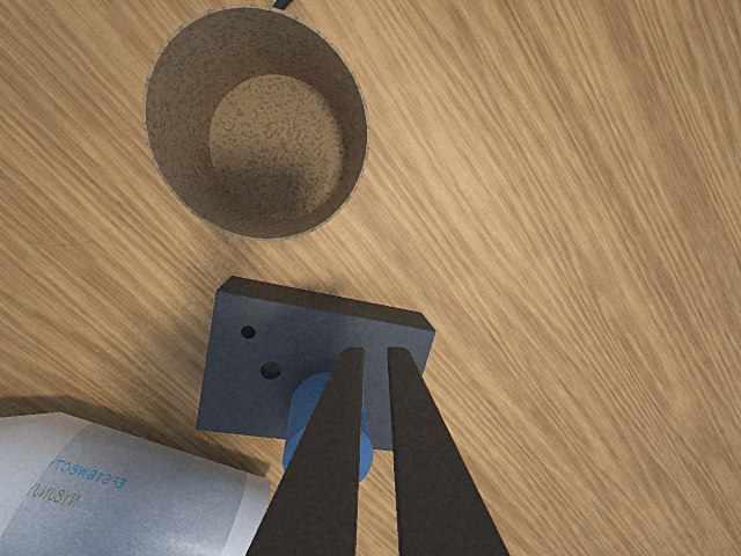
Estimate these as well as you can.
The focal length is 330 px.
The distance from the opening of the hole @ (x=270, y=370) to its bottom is 0.2 inches.
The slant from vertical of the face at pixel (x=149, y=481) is 18°.
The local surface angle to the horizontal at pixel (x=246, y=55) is 86°.
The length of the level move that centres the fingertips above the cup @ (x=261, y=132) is 3.0 inches.
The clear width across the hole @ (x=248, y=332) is 0.3 inches.
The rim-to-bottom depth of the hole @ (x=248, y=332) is 0.3 inches.
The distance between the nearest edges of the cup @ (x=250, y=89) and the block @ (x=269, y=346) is 1.3 inches.
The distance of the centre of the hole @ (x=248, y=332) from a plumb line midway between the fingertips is 2.2 inches.
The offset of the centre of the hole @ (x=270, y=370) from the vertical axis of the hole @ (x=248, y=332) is 0.9 inches.
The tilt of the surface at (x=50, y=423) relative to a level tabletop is 81°.
